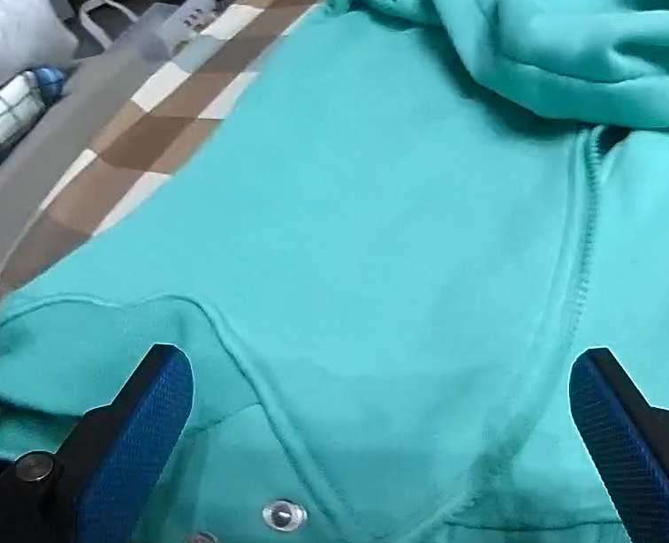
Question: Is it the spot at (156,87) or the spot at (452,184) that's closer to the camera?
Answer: the spot at (452,184)

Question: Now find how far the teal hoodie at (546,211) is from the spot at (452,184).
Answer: 4.6 cm

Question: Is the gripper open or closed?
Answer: It is open.

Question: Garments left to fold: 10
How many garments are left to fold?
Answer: 10 garments

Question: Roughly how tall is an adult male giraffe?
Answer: About 5 to 6 metres

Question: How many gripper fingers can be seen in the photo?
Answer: There are two gripper fingers in view.

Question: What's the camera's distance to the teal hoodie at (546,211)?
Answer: 20.4 cm

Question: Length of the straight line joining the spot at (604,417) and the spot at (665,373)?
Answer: 8.4 cm

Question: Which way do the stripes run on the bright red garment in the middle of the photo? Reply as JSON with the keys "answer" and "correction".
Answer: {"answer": null, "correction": "The garment is plain teal, not bright red, and it has no stripes."}

